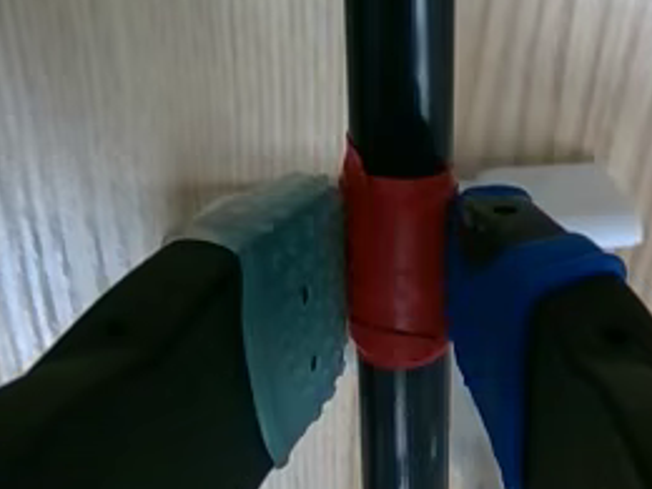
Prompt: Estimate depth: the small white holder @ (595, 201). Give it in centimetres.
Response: ~17.4 cm

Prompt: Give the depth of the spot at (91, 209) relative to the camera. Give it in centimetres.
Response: ~17.9 cm

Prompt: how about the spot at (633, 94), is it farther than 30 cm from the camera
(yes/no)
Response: no

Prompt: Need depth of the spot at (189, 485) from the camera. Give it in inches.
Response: ~3.6 in

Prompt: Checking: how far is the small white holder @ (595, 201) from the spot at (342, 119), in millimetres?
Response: ~48 mm

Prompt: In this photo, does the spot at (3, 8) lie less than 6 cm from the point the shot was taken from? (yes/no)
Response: no

